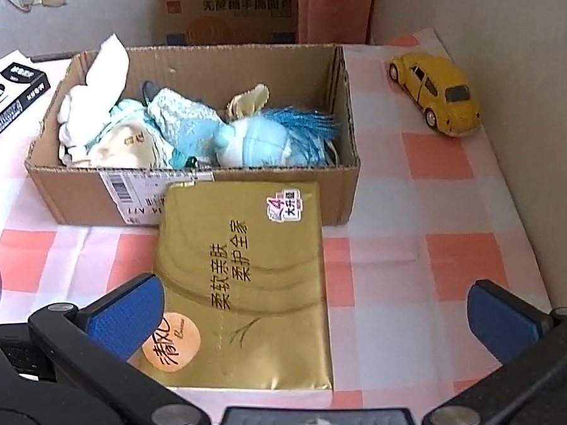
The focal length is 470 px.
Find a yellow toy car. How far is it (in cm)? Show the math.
Location: (435, 94)
Endpoints: (418, 107), (461, 71)
Size in the image = sqrt((461 - 418)^2 + (107 - 71)^2) = 56 px
True size ≈ 5.2 cm
Depth = focal length * true size / size in the image = 470 * 5.2 / 56 = 43.6 cm
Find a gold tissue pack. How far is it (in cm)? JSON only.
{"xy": [245, 282], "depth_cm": 23.5}
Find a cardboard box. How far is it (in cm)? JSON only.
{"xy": [79, 189], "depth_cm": 29.0}
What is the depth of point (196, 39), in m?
1.087
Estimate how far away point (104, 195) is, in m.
0.296
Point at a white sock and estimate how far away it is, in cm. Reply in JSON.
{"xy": [96, 92], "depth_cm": 31.6}
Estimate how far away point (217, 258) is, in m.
0.244
